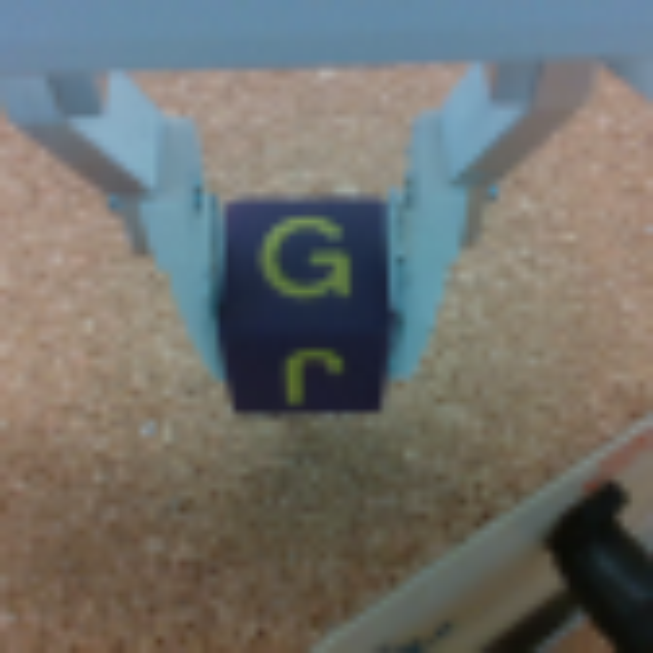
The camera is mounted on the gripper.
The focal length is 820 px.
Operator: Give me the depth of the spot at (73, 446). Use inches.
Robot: Approximately 9.4 in
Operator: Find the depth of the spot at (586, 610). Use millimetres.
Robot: Approximately 295 mm
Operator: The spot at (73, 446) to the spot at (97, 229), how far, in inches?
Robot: Approximately 3.4 in
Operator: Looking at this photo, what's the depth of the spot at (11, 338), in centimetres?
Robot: Approximately 26.2 cm
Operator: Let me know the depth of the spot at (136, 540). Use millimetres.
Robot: Approximately 223 mm
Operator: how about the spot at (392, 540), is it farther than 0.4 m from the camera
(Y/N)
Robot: N
